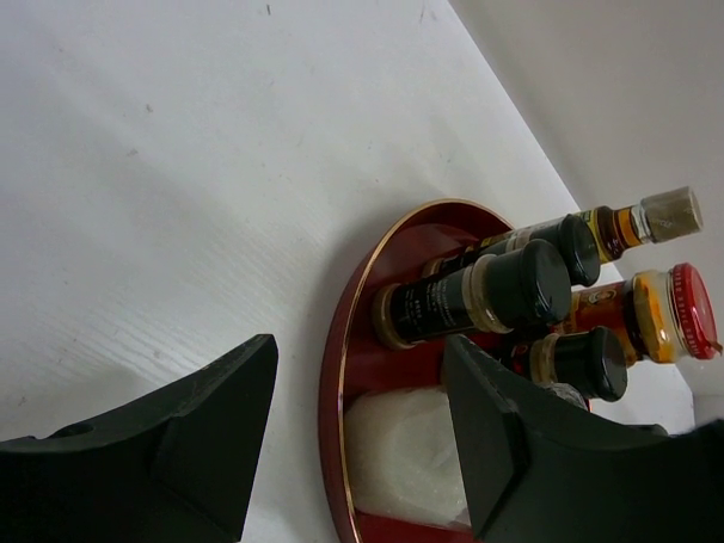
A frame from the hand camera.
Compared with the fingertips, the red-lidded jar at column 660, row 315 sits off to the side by 18.8cm right.
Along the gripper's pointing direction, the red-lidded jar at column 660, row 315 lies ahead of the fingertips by 9.4cm.
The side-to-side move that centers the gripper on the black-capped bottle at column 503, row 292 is 6.4cm right.
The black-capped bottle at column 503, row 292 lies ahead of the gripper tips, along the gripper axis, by 5.4cm.
